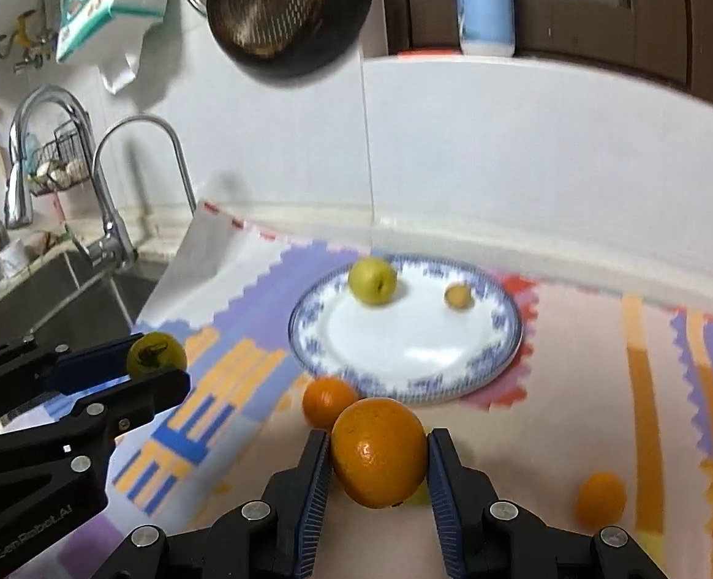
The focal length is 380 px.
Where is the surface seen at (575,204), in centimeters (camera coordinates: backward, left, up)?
(-34.4, -22.7, 9.6)

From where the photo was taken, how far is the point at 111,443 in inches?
3.89

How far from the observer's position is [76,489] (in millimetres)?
71

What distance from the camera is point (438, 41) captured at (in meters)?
0.373

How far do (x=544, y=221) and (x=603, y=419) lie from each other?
0.732ft

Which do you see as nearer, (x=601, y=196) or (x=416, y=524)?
(x=416, y=524)

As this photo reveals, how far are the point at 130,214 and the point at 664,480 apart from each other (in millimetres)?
941

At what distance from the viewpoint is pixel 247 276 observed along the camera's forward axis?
47.9 centimetres

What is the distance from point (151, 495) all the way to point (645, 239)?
0.518 meters

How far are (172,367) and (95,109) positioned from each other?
2.595 ft

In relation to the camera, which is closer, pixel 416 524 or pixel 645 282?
pixel 416 524

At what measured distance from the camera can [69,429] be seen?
0.286ft

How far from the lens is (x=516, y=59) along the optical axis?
300mm

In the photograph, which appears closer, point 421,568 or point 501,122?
point 421,568

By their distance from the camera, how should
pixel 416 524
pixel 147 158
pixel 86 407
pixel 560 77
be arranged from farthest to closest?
pixel 147 158
pixel 560 77
pixel 416 524
pixel 86 407

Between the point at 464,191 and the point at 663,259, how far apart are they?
0.790 feet

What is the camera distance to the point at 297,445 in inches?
9.94

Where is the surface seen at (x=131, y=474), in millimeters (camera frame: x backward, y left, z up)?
(-233, 182, -138)

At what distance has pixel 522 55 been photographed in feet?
1.085

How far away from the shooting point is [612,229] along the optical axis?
13.12 inches

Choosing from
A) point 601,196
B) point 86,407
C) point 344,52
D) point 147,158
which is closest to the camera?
point 86,407

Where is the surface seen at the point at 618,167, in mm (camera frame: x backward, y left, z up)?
(-299, -258, 133)

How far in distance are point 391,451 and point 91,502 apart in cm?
9.0
